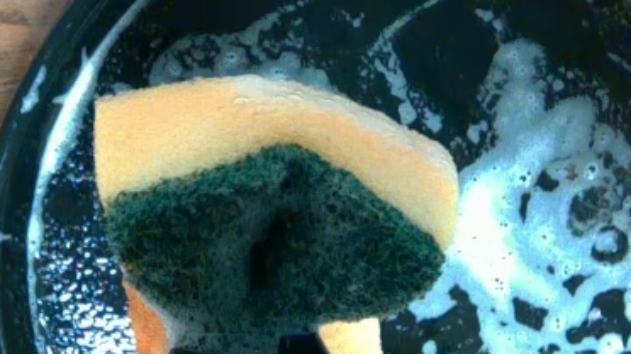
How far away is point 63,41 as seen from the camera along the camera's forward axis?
184 millimetres

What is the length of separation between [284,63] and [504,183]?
11.9cm

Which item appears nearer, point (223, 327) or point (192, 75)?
point (223, 327)

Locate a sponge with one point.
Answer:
(277, 178)

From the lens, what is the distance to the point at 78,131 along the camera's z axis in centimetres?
20.3

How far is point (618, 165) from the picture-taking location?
0.281 m

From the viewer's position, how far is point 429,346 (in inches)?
10.69

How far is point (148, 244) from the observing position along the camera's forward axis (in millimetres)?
76

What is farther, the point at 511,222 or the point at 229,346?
the point at 511,222

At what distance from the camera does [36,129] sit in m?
0.191

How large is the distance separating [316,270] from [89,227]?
0.520 ft

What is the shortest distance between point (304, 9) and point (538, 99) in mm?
118

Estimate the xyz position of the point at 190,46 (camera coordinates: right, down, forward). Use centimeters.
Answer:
(-4.9, -5.1, 21.0)

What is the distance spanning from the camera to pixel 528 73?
0.258 m

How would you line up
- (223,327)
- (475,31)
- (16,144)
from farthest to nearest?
(475,31), (16,144), (223,327)

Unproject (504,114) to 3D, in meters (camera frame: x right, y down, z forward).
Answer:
(0.084, -0.029, 0.259)

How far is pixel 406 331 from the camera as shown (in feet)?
0.871

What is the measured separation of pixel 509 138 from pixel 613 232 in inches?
2.96
